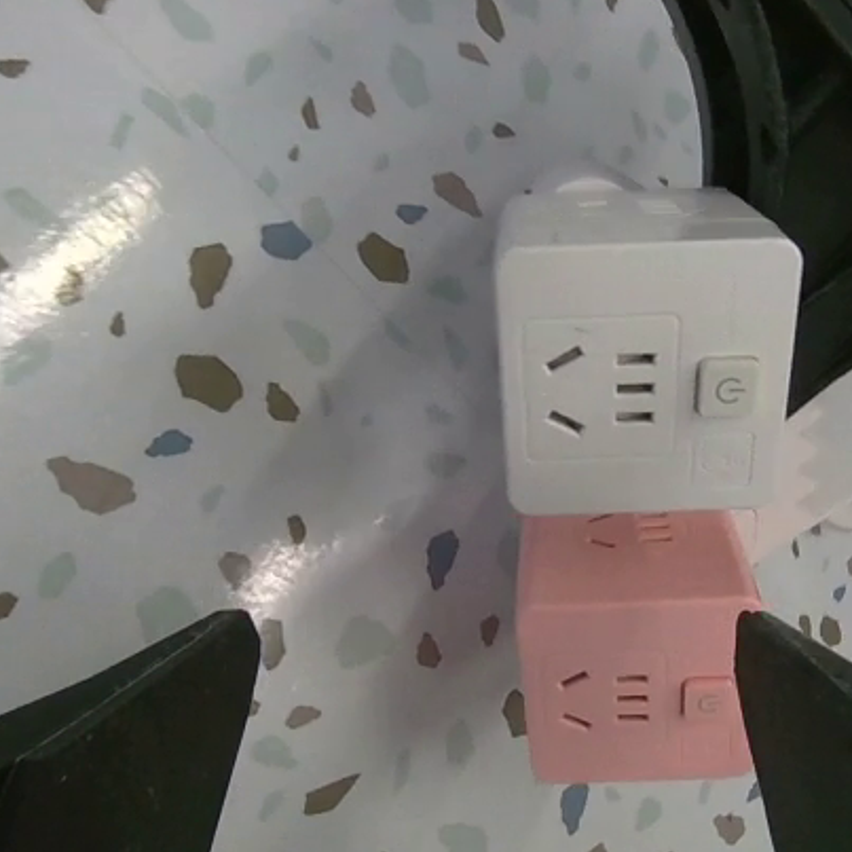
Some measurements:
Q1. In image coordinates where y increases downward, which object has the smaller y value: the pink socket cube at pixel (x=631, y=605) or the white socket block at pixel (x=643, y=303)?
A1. The white socket block.

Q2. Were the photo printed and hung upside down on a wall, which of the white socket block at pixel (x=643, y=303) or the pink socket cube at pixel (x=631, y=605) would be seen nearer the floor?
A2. The white socket block.

